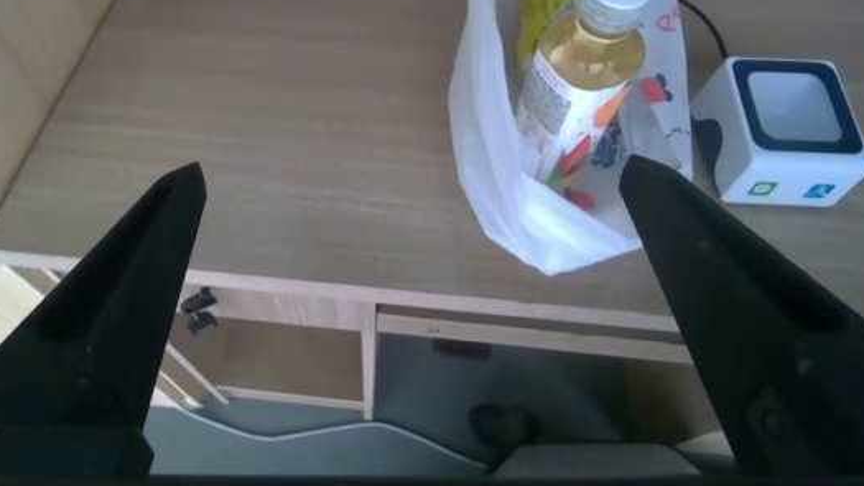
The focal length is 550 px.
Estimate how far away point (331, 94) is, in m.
0.53
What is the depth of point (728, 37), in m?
0.58
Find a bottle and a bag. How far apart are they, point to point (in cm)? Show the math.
Bottle: at (588, 58), depth ≈ 35.9 cm
Bag: at (560, 234), depth ≈ 35.8 cm
Difference across the image ≈ 11.7 cm
Depth difference = 35.9 − 35.8 = 0.1 cm
Total distance = √(difference across the image² + depth difference²) = √(11.7² + 0.1²) = 11.7 cm
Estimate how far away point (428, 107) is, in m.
0.52
